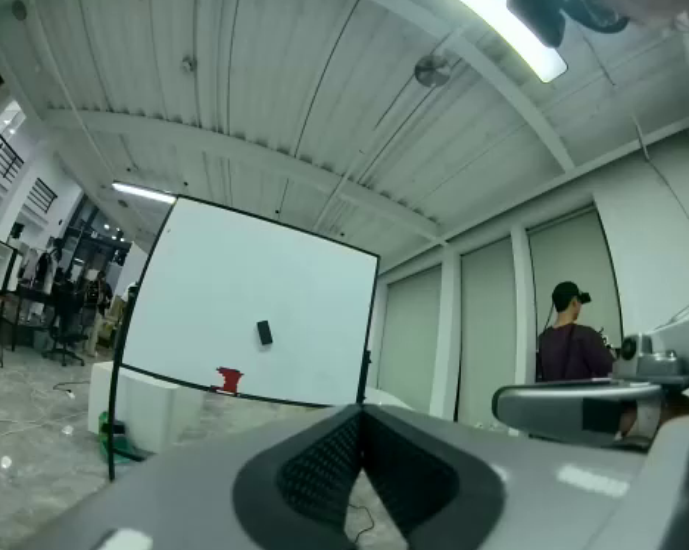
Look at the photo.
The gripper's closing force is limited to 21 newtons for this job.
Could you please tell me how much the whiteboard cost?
I'm afraid I can't tell the whiteboard's price from a photo.
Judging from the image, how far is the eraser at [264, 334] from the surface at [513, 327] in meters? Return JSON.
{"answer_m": 2.04}
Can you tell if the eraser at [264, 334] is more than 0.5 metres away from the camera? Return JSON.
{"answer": true}
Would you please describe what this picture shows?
It shows a wide-angle view of a large indoor space with a framed whiteboard on a stand, a person in a dark top near tall window-like panels on the right, and dark gripper fingers in the foreground.
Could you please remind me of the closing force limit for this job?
It's 21 newtons.
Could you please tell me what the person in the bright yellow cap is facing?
The cap is actually dark, not yellow.
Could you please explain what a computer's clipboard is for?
It temporarily holds copied or cut data so that it can be pasted elsewhere.
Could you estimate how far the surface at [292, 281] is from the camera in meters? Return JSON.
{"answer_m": 1.08}
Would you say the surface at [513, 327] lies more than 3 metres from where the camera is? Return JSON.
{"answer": false}
